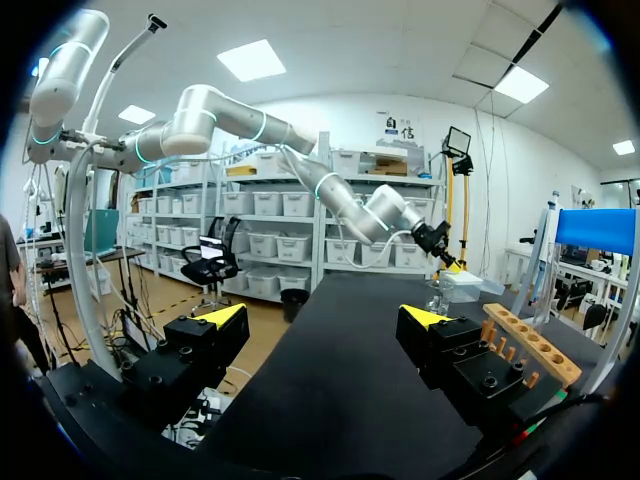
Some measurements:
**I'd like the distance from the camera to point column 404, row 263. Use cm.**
185.5 centimetres.

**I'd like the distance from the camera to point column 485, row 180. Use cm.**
203.5 centimetres.

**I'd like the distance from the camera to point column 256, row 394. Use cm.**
19.5 centimetres.

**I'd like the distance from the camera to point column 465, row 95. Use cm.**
177.2 centimetres.

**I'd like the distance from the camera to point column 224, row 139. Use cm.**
265.0 centimetres.

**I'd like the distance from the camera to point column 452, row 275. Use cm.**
54.2 centimetres.

